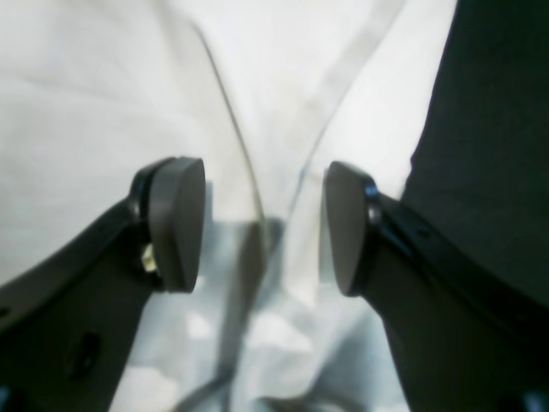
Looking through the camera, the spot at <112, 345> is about 0.076 m away.
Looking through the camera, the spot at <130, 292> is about 0.082 m away.
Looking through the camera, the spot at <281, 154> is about 0.145 m away.
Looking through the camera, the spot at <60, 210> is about 0.141 m away.
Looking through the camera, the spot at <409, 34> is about 0.147 m away.
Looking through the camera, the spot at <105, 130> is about 0.139 m away.
